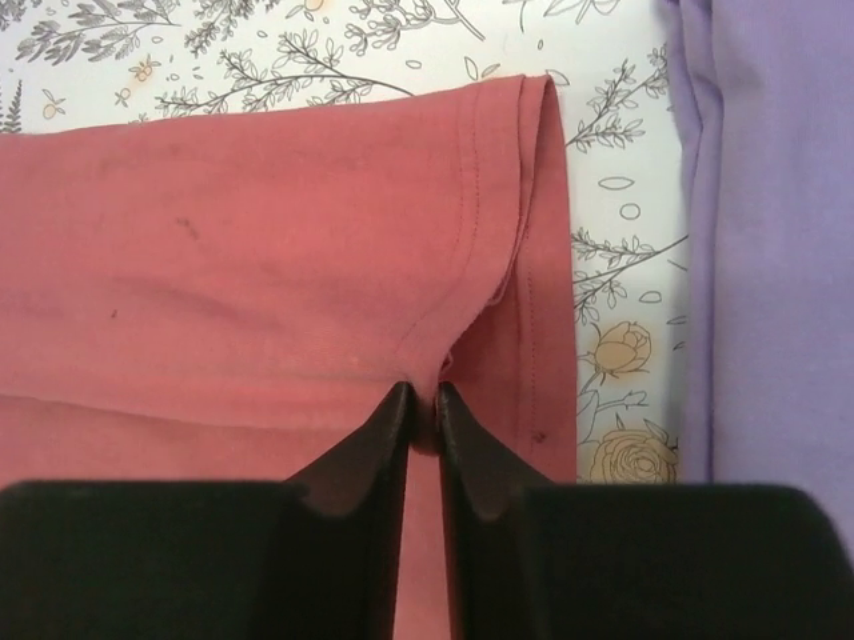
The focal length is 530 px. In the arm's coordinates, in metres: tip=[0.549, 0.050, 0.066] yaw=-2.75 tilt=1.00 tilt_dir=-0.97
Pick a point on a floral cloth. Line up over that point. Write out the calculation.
Floral cloth: pixel (90, 63)
Where the gripper would land: (426, 392)
Error right in the image ≈ -0.195 m
Error up in the image ≈ 0.163 m
Image right, in the arm's axes = (cos(yaw), sin(yaw)) = (cos(-2.75), sin(-2.75)) = (-0.924, -0.382)
Image up, in the arm's axes = (-sin(yaw), cos(yaw)) = (0.382, -0.924)
Move = error right · image right + error up · image up = -0.195 · (-0.924, -0.382) + 0.163 · (0.382, -0.924) = (0.242, -0.076) m
New position = tip + move = (0.549, 0.050) + (0.242, -0.076) = (0.791, -0.026) m
Distance to move = √(0.242² + (-0.076)²) = 0.254 m
Lined up to begin with (within 0.02 m)? 0.254 ≥ 0.02, so no
